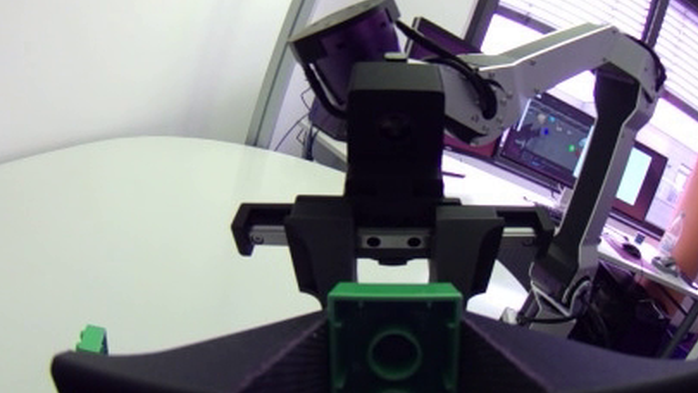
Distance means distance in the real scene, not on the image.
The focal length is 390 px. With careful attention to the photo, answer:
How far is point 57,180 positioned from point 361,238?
0.601 metres

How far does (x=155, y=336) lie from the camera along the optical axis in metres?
0.334

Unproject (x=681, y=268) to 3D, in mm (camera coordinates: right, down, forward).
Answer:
(1771, 372, 1517)

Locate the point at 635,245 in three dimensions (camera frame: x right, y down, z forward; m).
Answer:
(1.393, 0.232, 1.540)

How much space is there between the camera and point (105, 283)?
372 millimetres

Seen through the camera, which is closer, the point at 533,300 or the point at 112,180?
the point at 533,300

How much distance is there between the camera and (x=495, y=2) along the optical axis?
2.028 m

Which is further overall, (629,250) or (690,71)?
(690,71)

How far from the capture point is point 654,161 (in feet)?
5.026

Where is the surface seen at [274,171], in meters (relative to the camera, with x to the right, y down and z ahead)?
(-0.177, -0.060, 0.922)

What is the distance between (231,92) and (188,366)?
1303 millimetres

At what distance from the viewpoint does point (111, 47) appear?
2.258ft

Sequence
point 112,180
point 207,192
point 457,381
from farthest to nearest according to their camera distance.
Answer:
point 207,192 > point 112,180 > point 457,381

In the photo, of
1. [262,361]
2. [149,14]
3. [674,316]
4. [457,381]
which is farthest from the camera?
[674,316]

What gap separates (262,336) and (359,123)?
0.120 metres

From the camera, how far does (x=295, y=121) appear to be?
166.7 cm

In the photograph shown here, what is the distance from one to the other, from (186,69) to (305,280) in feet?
3.231

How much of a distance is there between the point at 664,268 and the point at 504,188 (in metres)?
0.897

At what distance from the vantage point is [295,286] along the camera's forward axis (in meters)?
0.502

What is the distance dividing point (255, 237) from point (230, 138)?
1.235 metres

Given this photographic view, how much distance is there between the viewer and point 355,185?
19.1cm

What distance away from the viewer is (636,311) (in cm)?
121.3

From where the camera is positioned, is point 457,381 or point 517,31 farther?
point 517,31
